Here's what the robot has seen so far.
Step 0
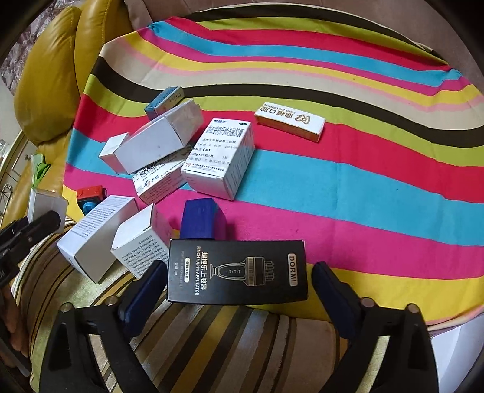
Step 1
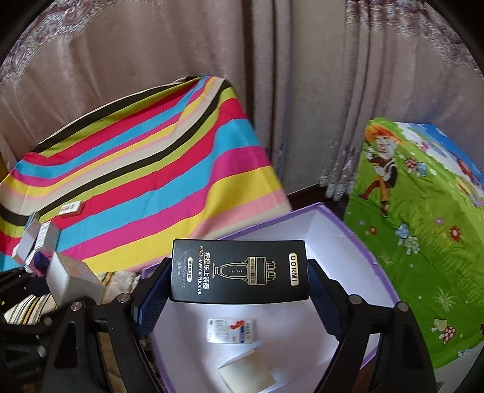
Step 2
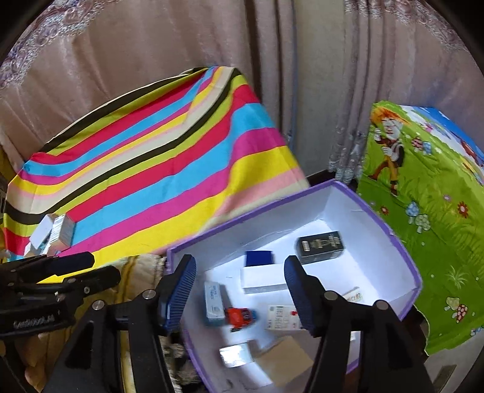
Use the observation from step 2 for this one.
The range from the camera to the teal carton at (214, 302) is 260 mm.
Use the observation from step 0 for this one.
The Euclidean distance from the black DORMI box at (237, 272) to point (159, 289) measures 45 mm.
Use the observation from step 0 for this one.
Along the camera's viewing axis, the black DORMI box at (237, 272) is 98 mm out.
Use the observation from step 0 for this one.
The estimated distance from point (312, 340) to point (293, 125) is 198 mm.
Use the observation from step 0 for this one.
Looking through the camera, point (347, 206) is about 150 mm away.
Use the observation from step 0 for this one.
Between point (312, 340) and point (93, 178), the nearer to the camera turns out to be point (312, 340).
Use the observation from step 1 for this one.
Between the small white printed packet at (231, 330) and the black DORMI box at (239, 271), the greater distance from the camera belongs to the small white printed packet.
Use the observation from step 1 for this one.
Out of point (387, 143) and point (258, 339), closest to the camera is point (258, 339).
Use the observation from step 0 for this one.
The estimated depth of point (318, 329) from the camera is 101 mm.
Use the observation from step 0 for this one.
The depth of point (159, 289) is 90 mm.
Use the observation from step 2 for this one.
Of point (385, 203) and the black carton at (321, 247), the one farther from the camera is point (385, 203).
